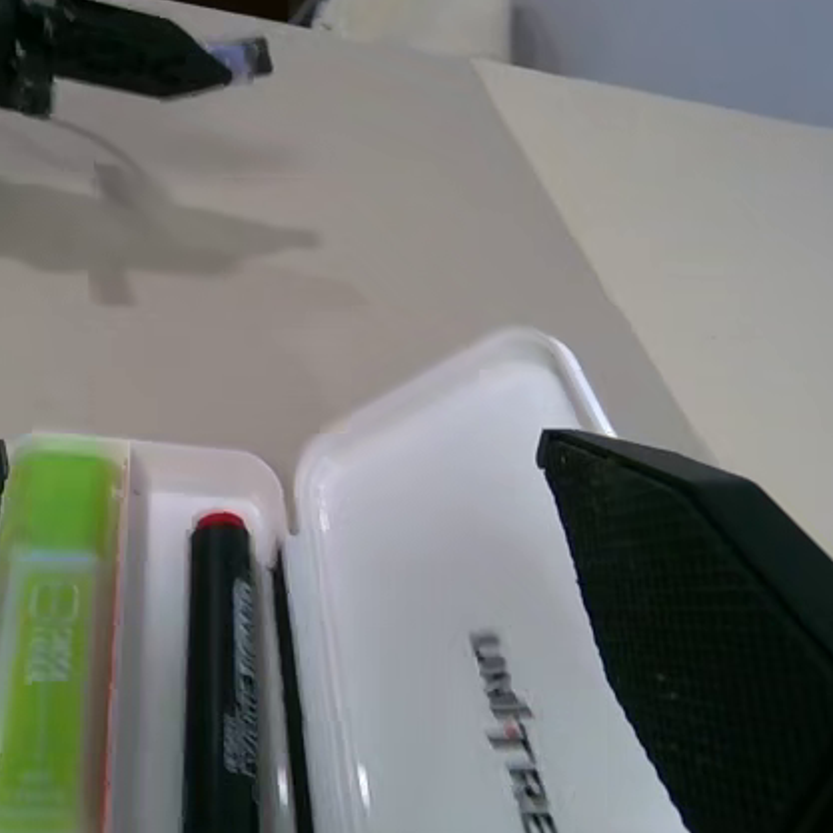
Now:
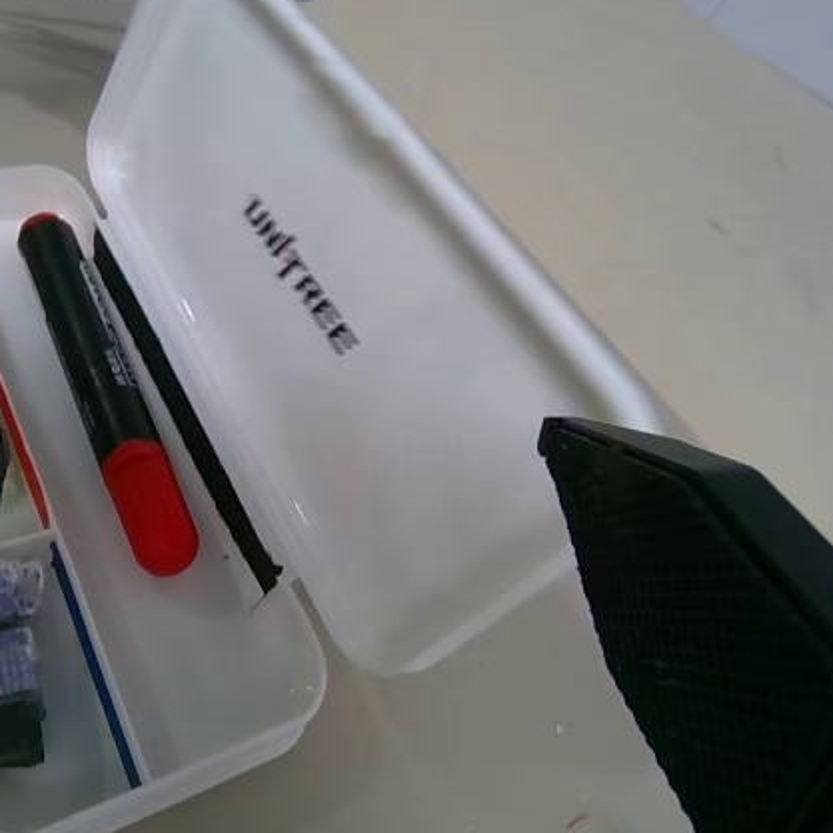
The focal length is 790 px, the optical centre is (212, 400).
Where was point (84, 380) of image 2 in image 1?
[198, 746]
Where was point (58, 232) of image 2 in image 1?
[233, 542]
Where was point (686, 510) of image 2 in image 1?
on the gripper
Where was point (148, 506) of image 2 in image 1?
out of view
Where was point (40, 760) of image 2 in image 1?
out of view
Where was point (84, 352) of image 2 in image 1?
[209, 710]
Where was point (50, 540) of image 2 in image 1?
out of view
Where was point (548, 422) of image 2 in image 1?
on the gripper
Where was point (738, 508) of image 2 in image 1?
on the gripper
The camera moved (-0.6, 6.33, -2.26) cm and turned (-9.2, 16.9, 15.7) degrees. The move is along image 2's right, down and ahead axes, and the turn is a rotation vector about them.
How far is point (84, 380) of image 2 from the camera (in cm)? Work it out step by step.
Match in image 1: (198, 746)
Lens distortion: small
Without the rotation = (198, 746) rotated by (9.2, -16.9, -15.7) degrees = (44, 635)
Parallax in y = 635 - 380 = 255 px
Pixels from centre = 635 - 400 = 235 px
Depth = (focal length * move down - pixels from centre * move ahead) / parallax = (790 * 6.33 - 235 * (-2.26)) / 255 = (5000.7 - (-531.1)) / 255 = 5531.8 / 255 = 21.7 cm
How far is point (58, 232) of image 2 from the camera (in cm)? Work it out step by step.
Match in image 1: (233, 542)
Lens distortion: small
Without the rotation = (233, 542) rotated by (9.2, -16.9, -15.7) degrees = (20, 438)
Parallax in y = 438 - 232 = 206 px
Pixels from centre = 438 - 400 = 38 px
Depth = (focal length * move down - pixels from centre * move ahead) / parallax = (790 * 6.33 - 38 * (-2.26)) / 206 = (5000.7 - (-85.88)) / 206 = 5086.58 / 206 = 24.7 cm
